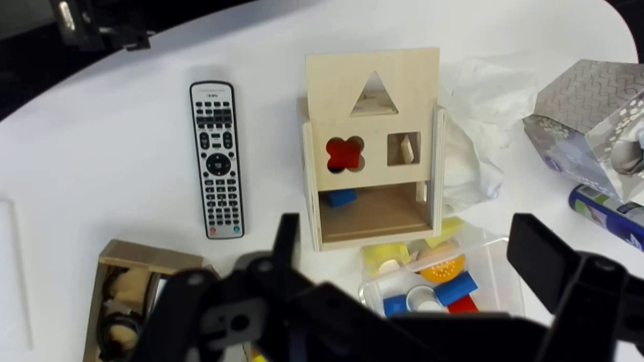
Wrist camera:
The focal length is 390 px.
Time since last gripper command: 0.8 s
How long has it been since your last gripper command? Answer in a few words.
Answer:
0.8 seconds
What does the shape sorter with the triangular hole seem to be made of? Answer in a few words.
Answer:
Light-coloured wood
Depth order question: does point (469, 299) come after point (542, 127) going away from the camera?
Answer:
Yes
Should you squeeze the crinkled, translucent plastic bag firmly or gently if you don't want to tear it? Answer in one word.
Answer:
Gently
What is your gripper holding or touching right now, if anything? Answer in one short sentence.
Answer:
It doesn't seem to be holding anything.
